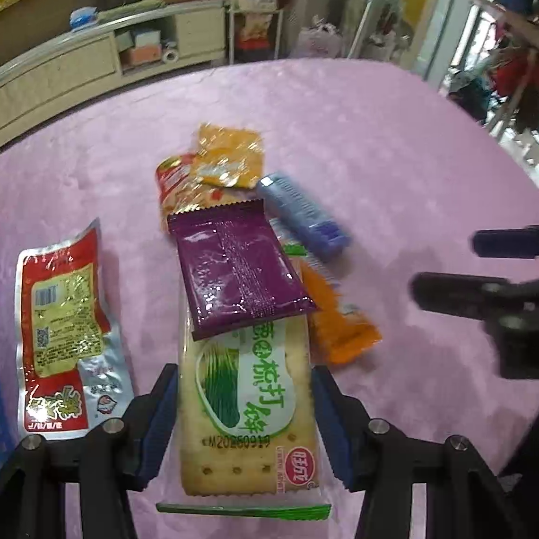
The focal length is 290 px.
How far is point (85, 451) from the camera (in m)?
0.06
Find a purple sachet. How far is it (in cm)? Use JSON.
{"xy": [238, 273], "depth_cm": 12.3}
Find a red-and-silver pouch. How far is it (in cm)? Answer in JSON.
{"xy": [65, 327], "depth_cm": 16.0}
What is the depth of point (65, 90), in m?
0.94
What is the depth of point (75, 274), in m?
0.17
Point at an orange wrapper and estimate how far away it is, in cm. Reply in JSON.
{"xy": [338, 327], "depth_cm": 15.9}
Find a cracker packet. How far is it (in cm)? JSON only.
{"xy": [246, 402], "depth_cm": 10.5}
